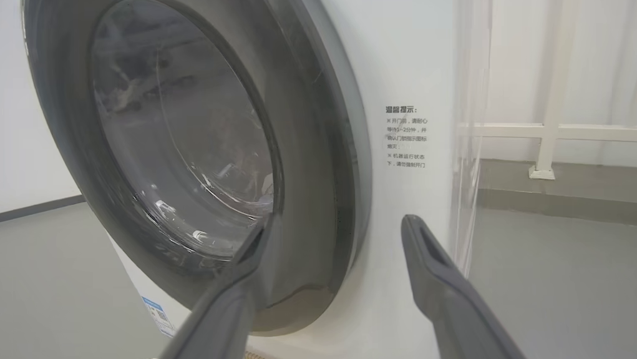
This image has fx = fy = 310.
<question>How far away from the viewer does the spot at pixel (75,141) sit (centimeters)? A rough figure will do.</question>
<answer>43 cm</answer>
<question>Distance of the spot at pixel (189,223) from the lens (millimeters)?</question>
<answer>449 mm</answer>
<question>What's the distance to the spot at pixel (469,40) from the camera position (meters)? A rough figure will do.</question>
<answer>0.21 m</answer>
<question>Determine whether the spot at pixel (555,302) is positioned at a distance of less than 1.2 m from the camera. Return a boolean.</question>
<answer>true</answer>
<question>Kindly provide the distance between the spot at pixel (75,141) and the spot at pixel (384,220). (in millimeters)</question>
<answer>439 mm</answer>
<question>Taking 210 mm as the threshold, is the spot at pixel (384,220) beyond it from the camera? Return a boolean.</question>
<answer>true</answer>
